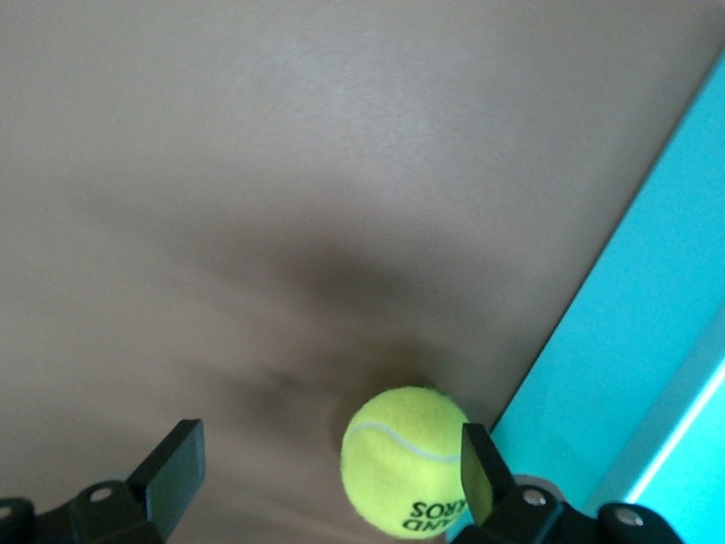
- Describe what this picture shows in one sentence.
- A yellow-green tennis ball sits on a plain greyish surface by the right finger of a black gripper, with a bright turquoise object along the right side.
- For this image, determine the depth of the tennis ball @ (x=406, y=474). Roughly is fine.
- 18 cm.
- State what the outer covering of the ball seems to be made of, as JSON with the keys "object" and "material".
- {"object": "ball", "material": "felt"}
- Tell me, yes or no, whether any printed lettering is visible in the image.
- Yes, there is black lettering.
